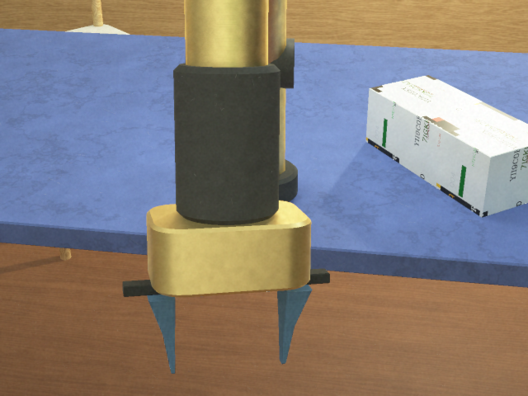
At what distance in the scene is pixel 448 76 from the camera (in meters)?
1.341

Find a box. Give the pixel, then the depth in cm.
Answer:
[452, 142], 96.1 cm

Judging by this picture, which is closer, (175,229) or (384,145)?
(175,229)

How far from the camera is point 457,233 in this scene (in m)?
0.919

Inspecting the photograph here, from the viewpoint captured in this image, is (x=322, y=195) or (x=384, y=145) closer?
(x=322, y=195)

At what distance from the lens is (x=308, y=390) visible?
172.3cm

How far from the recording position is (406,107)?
102.9 centimetres

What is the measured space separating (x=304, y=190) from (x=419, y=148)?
0.153 metres

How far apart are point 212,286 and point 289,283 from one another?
4.1 centimetres

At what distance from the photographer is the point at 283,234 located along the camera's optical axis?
0.421m

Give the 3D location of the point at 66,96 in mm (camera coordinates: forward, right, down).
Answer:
(1272, -306, -157)

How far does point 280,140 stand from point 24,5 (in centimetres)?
287.5

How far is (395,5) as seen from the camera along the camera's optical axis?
133.79 inches

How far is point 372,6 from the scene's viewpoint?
3.407 m

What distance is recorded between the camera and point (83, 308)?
197.6 centimetres

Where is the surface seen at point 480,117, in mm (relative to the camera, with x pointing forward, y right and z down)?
(1001, 264, -98)

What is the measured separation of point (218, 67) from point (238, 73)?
12 millimetres

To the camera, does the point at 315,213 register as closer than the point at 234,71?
No
